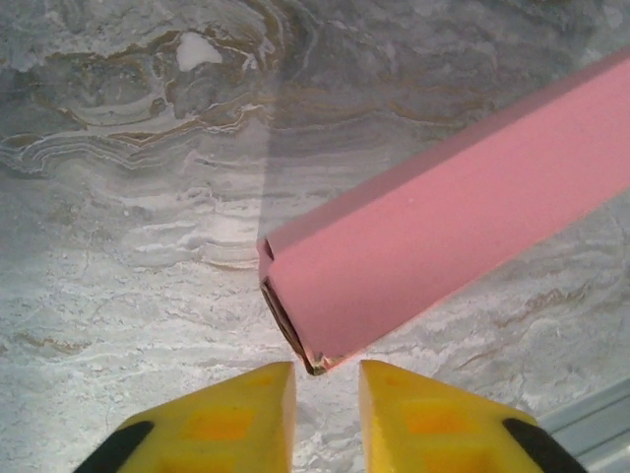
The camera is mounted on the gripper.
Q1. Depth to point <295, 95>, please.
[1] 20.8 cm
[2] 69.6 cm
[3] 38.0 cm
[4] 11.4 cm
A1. 1

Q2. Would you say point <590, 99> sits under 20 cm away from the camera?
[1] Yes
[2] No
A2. 1

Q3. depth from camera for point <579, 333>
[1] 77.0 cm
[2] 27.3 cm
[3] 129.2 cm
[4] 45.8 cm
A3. 2

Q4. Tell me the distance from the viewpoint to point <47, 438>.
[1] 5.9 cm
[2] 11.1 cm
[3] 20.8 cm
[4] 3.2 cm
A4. 3

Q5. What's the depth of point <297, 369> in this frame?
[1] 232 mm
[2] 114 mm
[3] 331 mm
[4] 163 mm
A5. 1

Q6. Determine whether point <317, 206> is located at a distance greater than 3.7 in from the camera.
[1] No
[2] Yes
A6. 2

